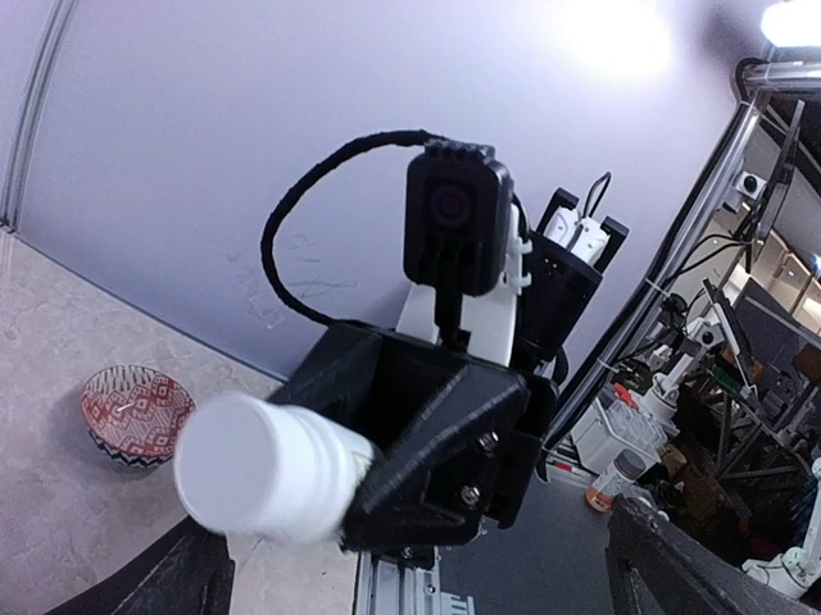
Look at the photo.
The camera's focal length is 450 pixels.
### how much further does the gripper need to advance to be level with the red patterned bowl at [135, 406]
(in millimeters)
253

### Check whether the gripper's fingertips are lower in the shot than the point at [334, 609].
no

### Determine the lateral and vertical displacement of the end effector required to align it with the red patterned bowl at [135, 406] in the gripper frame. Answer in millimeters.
left by 284, then down by 179

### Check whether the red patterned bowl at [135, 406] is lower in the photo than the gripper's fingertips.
no

